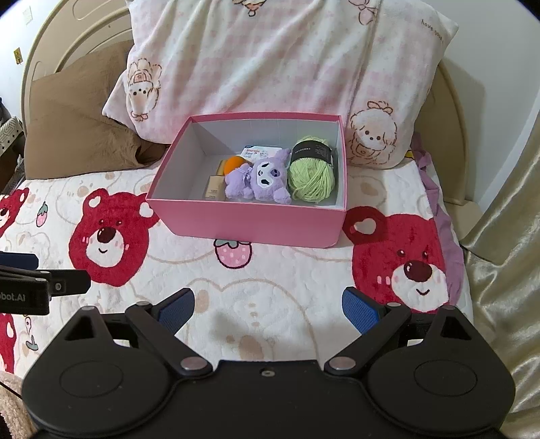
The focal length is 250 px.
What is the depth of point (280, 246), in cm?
39.2
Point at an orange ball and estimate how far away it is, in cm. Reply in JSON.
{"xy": [235, 162], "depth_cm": 41.6}
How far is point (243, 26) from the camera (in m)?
0.324
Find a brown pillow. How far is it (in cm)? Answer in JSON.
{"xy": [70, 139], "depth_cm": 47.9}
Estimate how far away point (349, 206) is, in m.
0.411
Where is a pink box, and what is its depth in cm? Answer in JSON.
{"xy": [207, 139], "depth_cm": 47.0}
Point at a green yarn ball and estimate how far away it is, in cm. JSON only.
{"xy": [312, 182], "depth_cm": 37.7}
